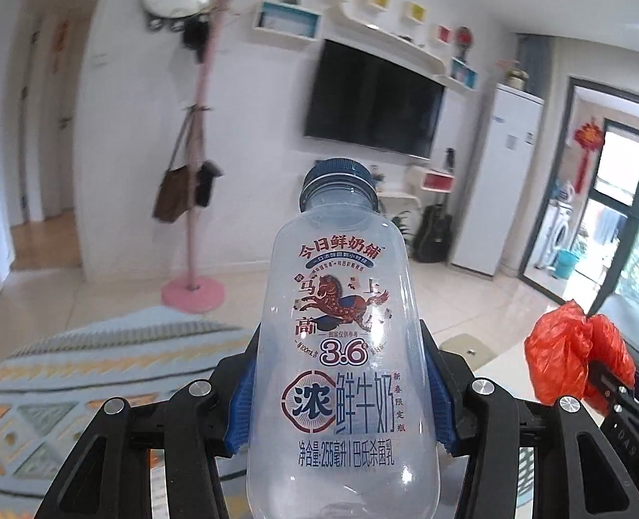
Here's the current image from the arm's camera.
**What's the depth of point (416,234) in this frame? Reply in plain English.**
Around 8.5 feet.

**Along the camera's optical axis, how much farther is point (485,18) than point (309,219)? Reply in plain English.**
Approximately 5.5 feet.

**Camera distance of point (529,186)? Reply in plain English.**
About 7.7 feet from the camera.

